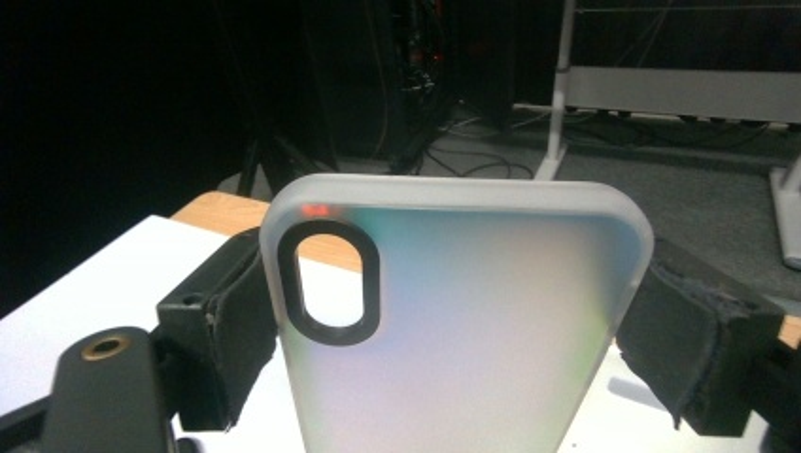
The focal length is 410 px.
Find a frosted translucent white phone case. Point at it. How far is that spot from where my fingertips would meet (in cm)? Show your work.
Where the fingertips would meet: pixel (432, 249), depth ≈ 11.2 cm
Frosted translucent white phone case: pixel (454, 319), depth ≈ 7.9 cm
Forward = object depth − fingertip depth = 7.9 − 11.2 = -3.3 cm
Right of the fingertips ≈ 0.2 cm
Down from the fingertips ≈ 1.2 cm
Distance = √(forward² + right² + down²) = √((-3.3)² + 0.2² + 1.2²) = 3.5 cm
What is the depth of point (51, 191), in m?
0.995
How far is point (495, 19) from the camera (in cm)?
145.6
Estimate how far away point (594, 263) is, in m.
0.072
